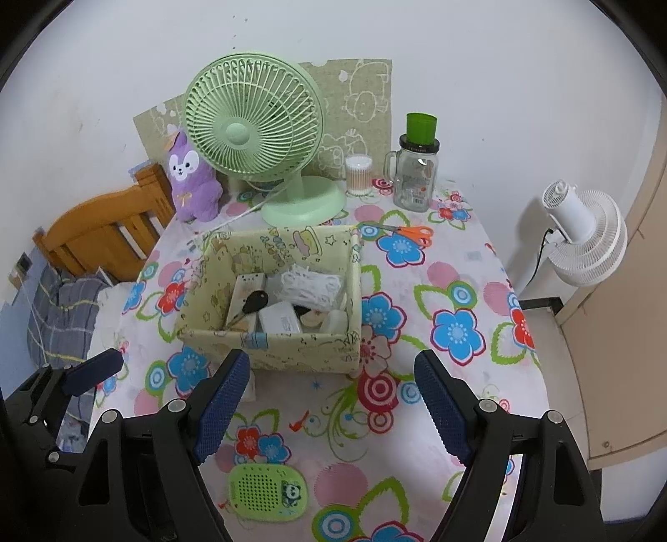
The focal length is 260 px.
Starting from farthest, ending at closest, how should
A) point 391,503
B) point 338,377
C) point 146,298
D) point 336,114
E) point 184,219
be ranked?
point 184,219 → point 336,114 → point 146,298 → point 338,377 → point 391,503

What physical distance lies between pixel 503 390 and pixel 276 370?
0.949 ft

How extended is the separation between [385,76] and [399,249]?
357 mm

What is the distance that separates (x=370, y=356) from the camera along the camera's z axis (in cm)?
30.8

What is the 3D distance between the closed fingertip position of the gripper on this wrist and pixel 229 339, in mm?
141

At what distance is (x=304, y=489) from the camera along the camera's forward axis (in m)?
0.209

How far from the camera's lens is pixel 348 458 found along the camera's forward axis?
234 millimetres

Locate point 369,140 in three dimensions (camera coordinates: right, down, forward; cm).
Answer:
(8.3, -31.7, 49.3)

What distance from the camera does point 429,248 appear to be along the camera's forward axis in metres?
0.409

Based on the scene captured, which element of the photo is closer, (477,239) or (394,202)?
(477,239)

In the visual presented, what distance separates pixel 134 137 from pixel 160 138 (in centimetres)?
8.8

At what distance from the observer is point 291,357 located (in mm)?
250

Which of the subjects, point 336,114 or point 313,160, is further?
point 313,160

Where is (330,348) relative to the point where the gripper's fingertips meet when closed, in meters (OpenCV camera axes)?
(-0.002, 0.021, 0.102)

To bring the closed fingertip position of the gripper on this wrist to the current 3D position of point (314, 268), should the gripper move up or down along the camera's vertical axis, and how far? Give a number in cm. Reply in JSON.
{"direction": "up", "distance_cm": 6.1}

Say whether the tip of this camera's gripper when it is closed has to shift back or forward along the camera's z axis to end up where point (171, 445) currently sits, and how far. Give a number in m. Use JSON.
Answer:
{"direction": "back", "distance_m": 0.077}

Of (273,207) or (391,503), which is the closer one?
(391,503)

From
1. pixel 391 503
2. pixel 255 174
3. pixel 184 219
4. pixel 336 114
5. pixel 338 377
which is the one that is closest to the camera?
pixel 391 503

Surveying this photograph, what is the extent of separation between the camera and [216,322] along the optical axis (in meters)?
0.312

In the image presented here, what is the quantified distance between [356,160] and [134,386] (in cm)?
57.8

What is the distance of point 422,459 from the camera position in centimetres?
22.3

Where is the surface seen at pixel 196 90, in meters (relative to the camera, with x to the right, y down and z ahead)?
(-0.181, -0.262, 0.233)

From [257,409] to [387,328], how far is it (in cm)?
19.6

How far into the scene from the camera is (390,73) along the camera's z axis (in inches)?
14.47

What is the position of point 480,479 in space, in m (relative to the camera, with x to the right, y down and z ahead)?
(0.037, 0.048, 0.042)

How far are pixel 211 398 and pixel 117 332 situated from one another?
0.465m

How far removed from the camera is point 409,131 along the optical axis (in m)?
0.362
